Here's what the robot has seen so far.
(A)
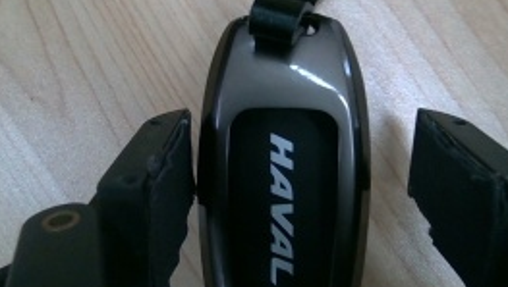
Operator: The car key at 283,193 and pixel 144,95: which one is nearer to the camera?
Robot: The car key at 283,193
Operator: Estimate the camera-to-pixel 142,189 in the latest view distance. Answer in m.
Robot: Roughly 0.066m
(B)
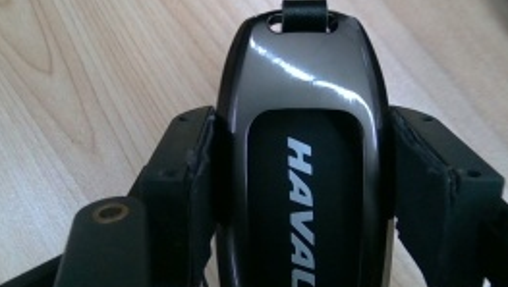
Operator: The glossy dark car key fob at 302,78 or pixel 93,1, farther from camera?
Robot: Pixel 93,1
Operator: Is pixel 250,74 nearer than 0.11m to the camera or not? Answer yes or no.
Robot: Yes
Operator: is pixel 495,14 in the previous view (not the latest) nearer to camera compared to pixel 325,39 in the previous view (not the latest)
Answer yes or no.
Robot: No
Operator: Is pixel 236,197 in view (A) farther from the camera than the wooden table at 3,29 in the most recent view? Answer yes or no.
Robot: No
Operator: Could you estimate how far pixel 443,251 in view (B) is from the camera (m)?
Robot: Roughly 0.071m
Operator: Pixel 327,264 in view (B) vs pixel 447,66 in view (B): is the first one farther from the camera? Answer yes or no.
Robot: No
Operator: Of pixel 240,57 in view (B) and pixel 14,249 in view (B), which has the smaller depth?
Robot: Pixel 240,57 in view (B)
